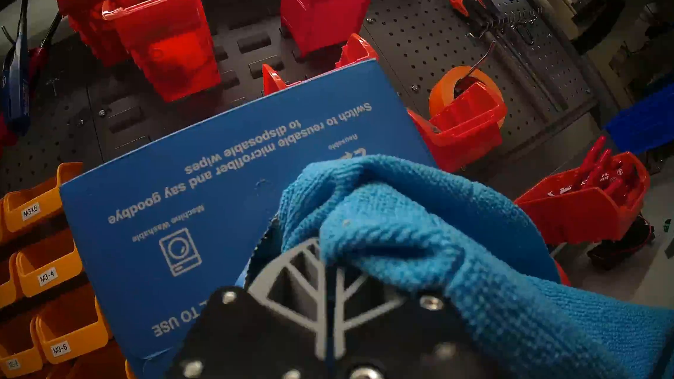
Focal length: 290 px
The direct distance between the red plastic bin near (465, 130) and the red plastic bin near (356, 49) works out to 13.6 centimeters.
